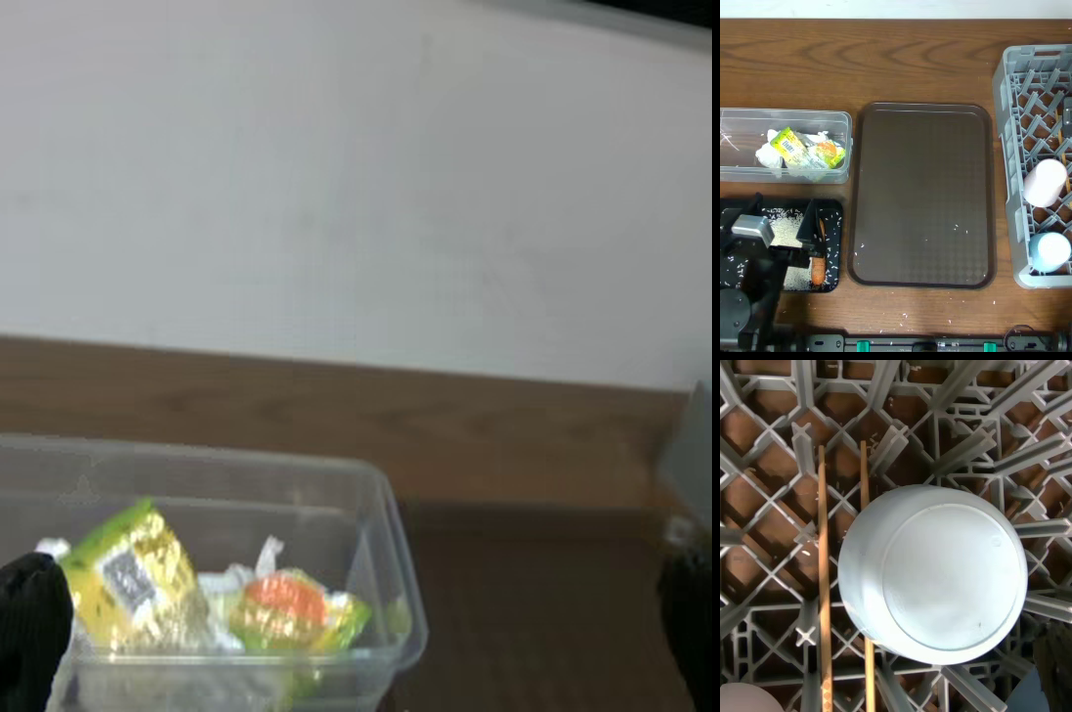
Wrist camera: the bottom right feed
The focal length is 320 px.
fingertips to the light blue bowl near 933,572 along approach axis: 8 centimetres
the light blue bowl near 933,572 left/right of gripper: right
